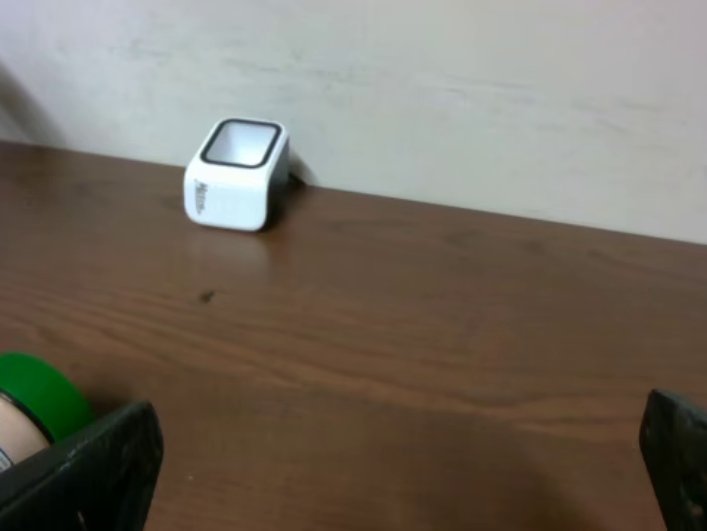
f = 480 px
Q: Estimate the straight-line distance from the gripper tips to the jar located at (11, 407). In inches, please.
A: 8.3 inches
